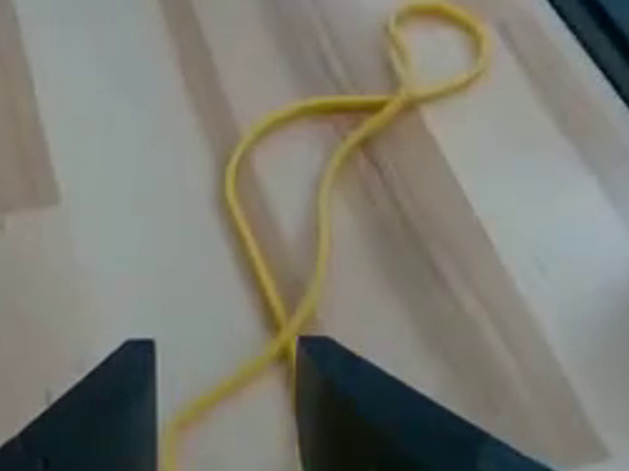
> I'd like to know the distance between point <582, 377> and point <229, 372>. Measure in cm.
~6.9 centimetres.
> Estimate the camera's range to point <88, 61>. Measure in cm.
~18.6 centimetres.
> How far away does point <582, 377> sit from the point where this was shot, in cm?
~16.8 centimetres.
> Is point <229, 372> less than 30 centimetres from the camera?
Yes.
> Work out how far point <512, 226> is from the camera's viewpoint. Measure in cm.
~18.6 centimetres.
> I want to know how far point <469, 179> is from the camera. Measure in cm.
~19.1 centimetres.
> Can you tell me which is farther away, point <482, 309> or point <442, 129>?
Point <442, 129>.
